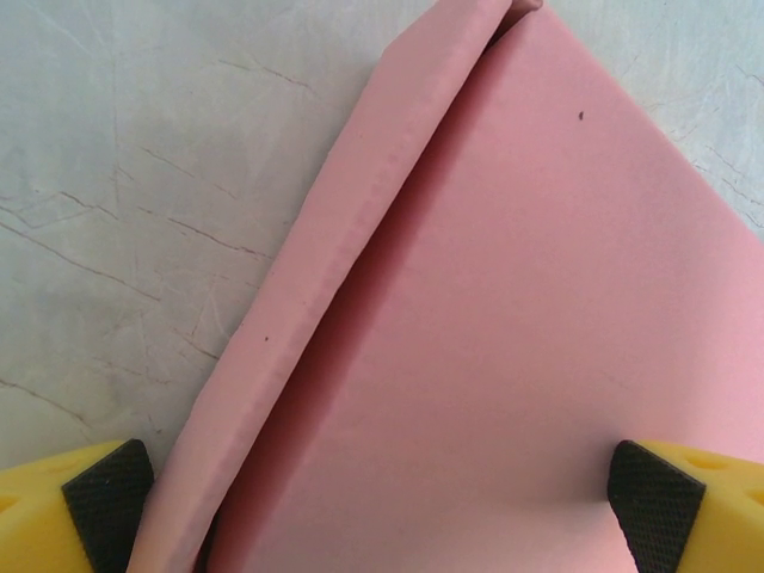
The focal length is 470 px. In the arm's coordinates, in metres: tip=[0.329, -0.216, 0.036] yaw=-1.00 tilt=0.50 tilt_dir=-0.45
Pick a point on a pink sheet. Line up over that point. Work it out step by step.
Pink sheet: pixel (550, 301)
Spot straight below the gripper: (379, 465)
Offset right in the image ≈ 0.030 m
Offset up in the image ≈ 0.033 m
Image right, in the arm's axes = (cos(yaw), sin(yaw)) = (cos(-1.00), sin(-1.00)) = (0.540, -0.841)
Image up, in the arm's axes = (-sin(yaw), cos(yaw)) = (0.841, 0.540)
Move = offset right × image right + offset up × image up = 0.030 × (0.540, -0.841) + 0.033 × (0.841, 0.540) = (0.044, -0.007) m
New position = tip + move = (0.329, -0.216) + (0.044, -0.007) = (0.373, -0.223) m
Distance to move = √(0.044² + (-0.007)²) = 0.045 m
Lined up before moving (within 0.02 m)? 0.045 ≥ 0.02, so no
